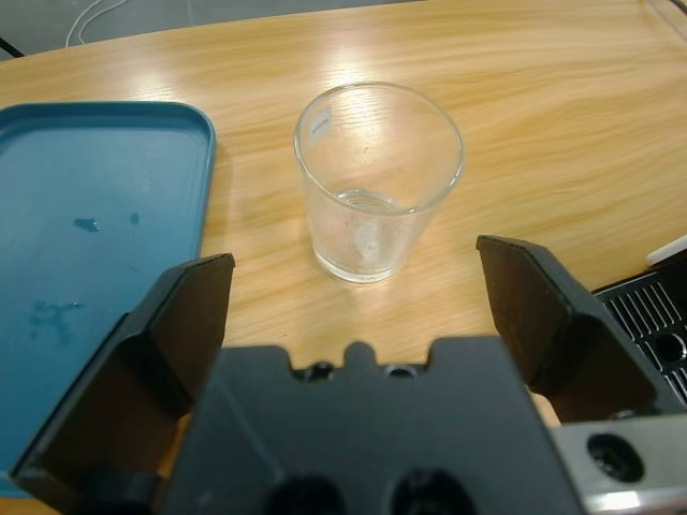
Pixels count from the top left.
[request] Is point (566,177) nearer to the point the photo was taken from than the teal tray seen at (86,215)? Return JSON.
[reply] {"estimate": false}
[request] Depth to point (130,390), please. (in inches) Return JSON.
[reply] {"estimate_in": 2.8}
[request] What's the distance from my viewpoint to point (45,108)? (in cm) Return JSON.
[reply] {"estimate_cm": 21.6}
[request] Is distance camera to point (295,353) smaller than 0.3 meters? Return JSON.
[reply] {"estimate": true}
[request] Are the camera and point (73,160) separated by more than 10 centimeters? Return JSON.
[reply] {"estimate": true}
